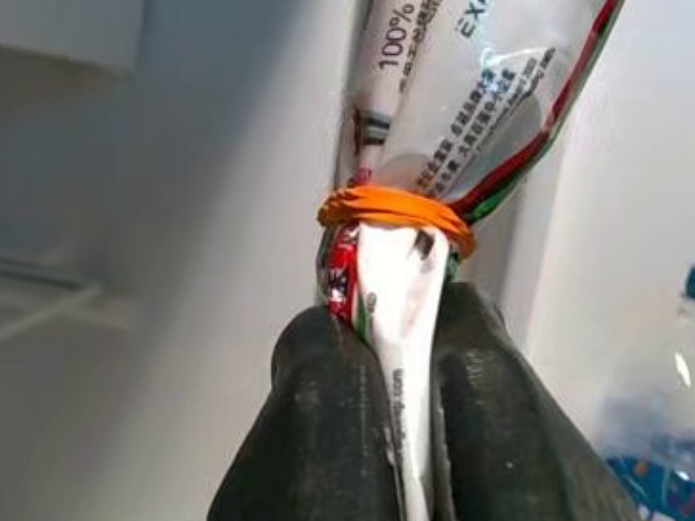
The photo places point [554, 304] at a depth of 343 millimeters.
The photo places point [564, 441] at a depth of 66 millimeters.
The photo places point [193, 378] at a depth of 374 millimeters.
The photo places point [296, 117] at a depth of 344 millimeters.
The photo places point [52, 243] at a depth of 364 millimeters.
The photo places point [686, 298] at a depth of 292 millimeters.
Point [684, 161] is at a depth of 328 millimeters.
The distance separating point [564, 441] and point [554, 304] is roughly 286 millimeters.
